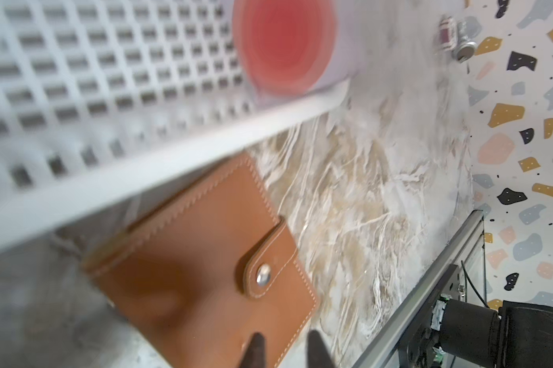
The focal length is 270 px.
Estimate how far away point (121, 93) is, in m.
0.10
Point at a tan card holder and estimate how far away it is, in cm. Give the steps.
Pixel: (201, 275)
Opposite edges: (146, 338), (293, 239)
Apparent size = sqrt((293 - 146)^2 + (338 - 239)^2) = 177 px
Actual size ≈ 7.9 cm
Depth = focal length * actual size / apparent size = 270 * 7.9 / 177 = 12.1 cm
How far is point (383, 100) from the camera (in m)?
0.26
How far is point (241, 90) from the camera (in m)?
0.14
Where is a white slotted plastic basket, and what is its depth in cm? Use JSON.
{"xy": [77, 88], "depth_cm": 9.5}
